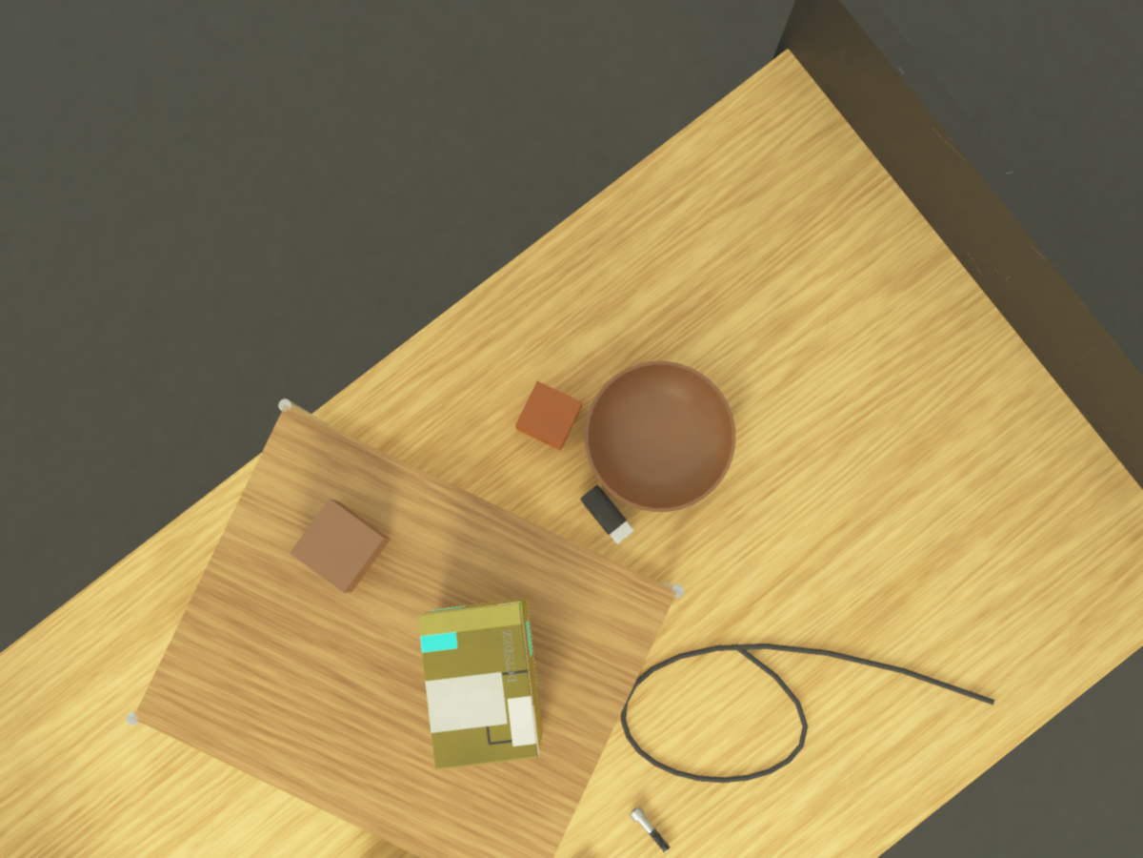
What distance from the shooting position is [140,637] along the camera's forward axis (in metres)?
1.428

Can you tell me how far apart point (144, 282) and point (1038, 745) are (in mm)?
1204

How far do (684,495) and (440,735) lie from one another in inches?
16.30

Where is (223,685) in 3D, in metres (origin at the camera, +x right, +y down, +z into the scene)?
(-0.245, 0.181, 1.232)

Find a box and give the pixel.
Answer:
(481,684)

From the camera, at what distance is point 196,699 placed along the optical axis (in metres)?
1.232

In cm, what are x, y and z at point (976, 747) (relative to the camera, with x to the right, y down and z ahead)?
(32.9, 25.9, 142.0)

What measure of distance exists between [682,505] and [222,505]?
0.377 meters

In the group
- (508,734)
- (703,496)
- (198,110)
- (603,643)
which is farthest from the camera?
(198,110)

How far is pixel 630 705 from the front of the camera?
1423mm

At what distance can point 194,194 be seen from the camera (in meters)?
2.125

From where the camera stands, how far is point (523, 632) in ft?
3.517

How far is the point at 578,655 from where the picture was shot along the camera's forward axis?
1234 millimetres

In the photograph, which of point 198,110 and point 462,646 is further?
point 198,110

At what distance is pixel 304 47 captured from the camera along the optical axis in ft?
7.020

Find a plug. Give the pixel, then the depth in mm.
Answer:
(606,514), 1418 mm

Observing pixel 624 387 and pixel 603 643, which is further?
pixel 624 387

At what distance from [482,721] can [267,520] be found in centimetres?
26.4

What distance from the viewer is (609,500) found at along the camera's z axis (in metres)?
1.422
